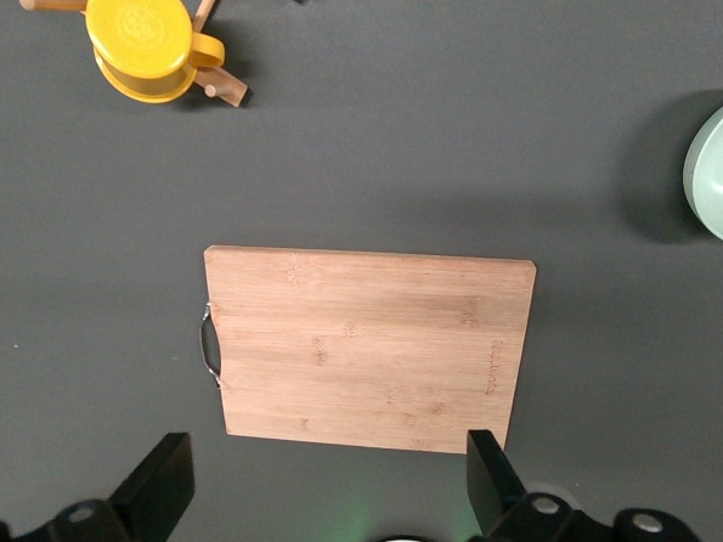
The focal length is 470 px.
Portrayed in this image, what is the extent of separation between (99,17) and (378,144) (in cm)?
23.1

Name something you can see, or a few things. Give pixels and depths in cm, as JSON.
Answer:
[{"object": "cutting board", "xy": [370, 351], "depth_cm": 50.1}]

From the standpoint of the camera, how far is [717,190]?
403 mm

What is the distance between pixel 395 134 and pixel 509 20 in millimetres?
129

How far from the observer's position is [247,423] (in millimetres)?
553

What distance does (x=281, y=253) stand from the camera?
18.54 inches

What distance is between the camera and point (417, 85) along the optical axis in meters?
0.414

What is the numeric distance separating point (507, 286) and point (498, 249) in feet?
0.120

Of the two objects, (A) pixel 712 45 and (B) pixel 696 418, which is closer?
(A) pixel 712 45

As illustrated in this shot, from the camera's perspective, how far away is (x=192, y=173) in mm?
461

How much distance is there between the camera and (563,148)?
1.387 ft

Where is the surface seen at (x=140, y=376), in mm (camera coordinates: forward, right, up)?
(556, -264, -125)

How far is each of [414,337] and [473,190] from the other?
0.523 ft

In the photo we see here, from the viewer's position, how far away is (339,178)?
45.0cm

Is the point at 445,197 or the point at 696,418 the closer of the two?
the point at 445,197

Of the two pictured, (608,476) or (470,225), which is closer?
(470,225)

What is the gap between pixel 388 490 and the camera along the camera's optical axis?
1.921 ft

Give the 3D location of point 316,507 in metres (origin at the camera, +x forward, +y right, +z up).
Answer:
(0.608, -0.059, -0.311)
